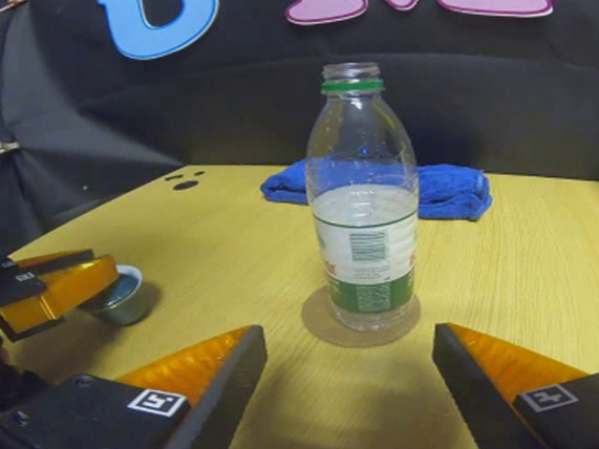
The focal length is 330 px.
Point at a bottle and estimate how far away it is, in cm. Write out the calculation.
Position in the image: (362, 214)
Opposite edges: (307, 201), (419, 201)
Size in pixels = 419 - 307 = 112 px
Real size ≈ 6.7 cm
Distance from the camera = focal length × real size / size in pixels = 330 × 6.7 / 112 = 19.7 cm
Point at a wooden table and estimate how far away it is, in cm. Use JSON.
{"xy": [564, 277], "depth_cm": 28.2}
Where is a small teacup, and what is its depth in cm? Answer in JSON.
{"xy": [126, 303], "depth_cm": 25.8}
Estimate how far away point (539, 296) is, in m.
0.27
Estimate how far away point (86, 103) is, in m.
0.67
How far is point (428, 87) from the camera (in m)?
0.48
